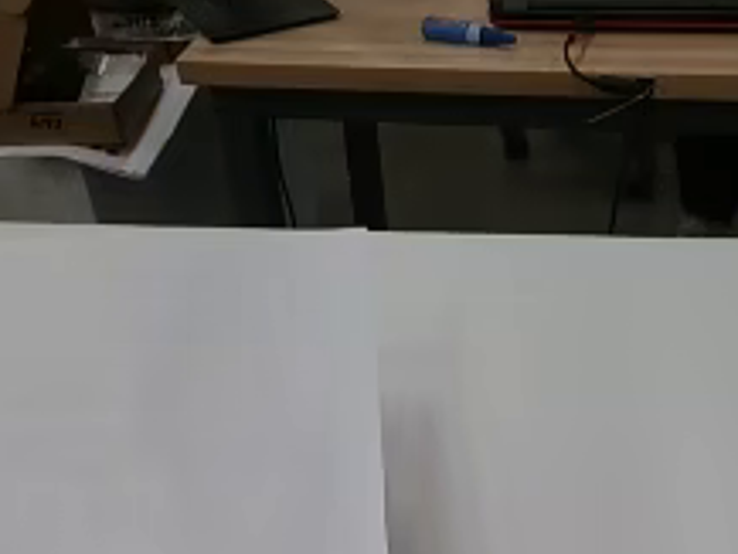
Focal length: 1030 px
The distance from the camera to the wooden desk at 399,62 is 43.5 inches.
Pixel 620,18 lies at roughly 43.6 inches from the camera.
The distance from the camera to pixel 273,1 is 49.2 inches.
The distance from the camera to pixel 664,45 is 42.7 inches.
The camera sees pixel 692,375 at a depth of 21.1 inches.
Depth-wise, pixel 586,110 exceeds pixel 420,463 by 22.4 inches.
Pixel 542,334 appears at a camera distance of 22.6 inches.
